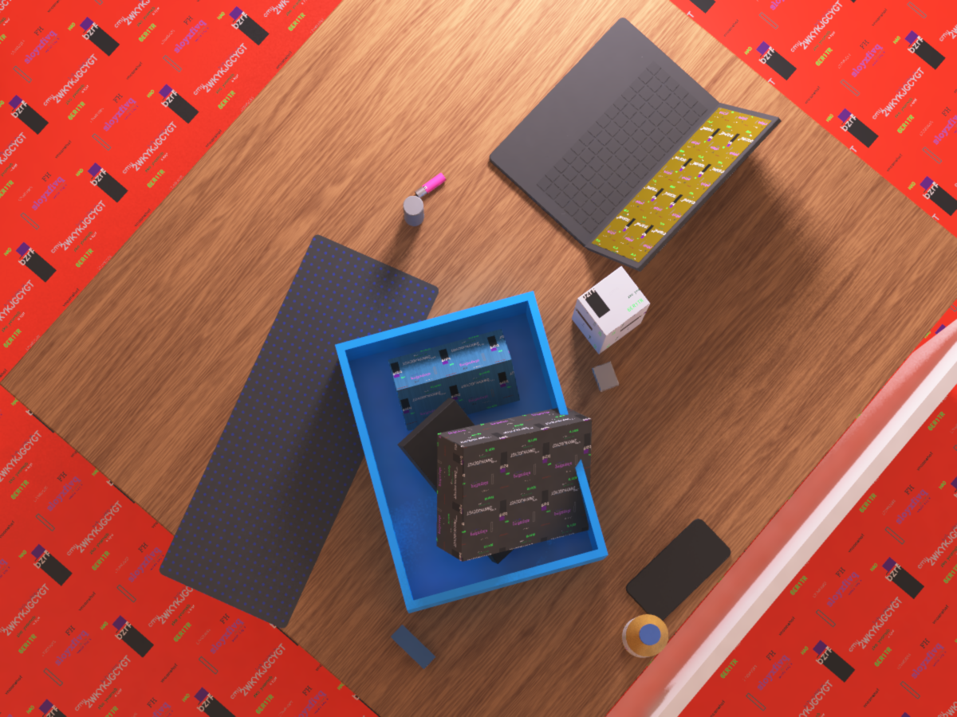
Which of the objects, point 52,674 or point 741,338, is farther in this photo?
point 52,674

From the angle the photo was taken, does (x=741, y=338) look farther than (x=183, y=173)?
No

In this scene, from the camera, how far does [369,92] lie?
12.095ft

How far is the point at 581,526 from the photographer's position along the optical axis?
3.525 m

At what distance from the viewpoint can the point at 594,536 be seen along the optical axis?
3.478m

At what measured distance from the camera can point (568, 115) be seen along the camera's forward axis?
3.671 metres

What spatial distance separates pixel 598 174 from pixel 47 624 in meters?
1.434

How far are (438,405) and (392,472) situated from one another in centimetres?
13.5

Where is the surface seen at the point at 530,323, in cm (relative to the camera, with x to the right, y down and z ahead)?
(7.8, -5.3, 359.0)

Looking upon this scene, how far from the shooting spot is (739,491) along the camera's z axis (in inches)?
141.93

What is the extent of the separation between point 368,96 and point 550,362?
1.708 ft

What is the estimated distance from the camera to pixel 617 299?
3.456m

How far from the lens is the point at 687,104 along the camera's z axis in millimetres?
3675

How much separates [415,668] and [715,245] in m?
0.782

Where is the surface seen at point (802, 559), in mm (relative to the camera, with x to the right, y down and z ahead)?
(448, 278, 3332)

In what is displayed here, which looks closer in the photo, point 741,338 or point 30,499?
point 741,338

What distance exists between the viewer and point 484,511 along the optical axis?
3.414 metres
